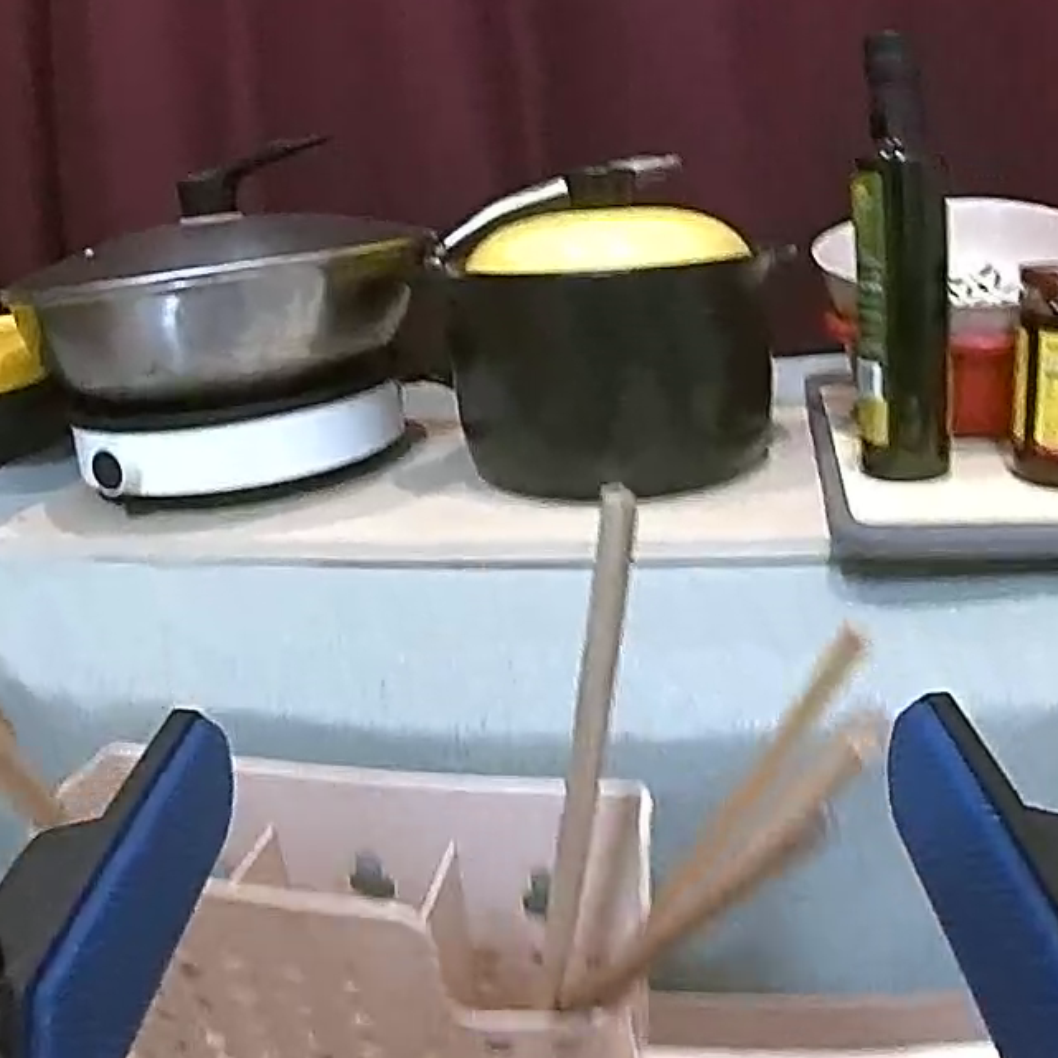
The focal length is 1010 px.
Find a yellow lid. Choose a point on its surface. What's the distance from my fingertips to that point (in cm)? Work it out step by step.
Where the fingertips would meet: at (569, 737), depth ≈ 12.9 cm
Yellow lid: at (631, 236), depth ≈ 60.5 cm
Ahead = object depth - fingertip depth = 60.5 - 12.9 = 47.6 cm
Right of the fingertips ≈ 4.2 cm
Down from the fingertips ≈ -17.2 cm
Distance = √(ahead² + right² + down²) = √(47.6² + 4.2² + (-17.2)²) = 50.8 cm
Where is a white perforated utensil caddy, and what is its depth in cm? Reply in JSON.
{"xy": [347, 1025], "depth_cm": 25.3}
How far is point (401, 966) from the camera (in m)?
0.241
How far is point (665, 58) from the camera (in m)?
0.895
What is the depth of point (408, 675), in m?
0.519
